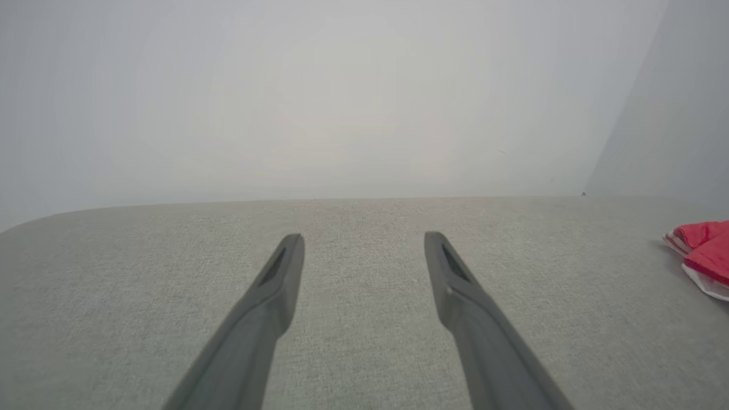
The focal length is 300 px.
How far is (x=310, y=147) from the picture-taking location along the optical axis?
514mm

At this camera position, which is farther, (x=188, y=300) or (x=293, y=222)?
(x=293, y=222)

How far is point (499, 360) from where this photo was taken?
0.06m

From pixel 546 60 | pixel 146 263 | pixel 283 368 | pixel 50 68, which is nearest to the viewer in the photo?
pixel 283 368

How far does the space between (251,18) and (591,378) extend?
1.694 feet

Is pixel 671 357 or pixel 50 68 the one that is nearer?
pixel 671 357

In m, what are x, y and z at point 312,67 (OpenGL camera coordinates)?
(-0.078, 0.209, -0.452)

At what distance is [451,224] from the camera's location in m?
0.35

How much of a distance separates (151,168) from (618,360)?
60.2cm

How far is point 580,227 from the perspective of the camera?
361mm

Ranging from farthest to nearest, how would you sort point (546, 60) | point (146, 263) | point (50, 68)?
point (546, 60) → point (50, 68) → point (146, 263)

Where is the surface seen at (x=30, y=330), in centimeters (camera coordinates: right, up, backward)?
(-23.6, -8.9, -20.8)

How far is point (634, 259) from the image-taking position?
1.007 ft

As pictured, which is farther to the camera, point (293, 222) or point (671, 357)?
point (293, 222)

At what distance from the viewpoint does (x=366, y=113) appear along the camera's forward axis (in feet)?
1.66

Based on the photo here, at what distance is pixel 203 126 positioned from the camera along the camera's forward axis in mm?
462

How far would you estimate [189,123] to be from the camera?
0.46m

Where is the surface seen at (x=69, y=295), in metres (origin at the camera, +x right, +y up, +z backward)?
(-0.233, -0.072, -0.237)

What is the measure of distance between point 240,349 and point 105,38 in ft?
1.68

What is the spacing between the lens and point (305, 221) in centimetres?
34.0

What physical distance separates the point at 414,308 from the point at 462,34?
43.8 centimetres

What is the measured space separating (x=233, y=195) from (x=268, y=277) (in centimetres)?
48.3

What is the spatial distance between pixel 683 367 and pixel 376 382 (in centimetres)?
21.9
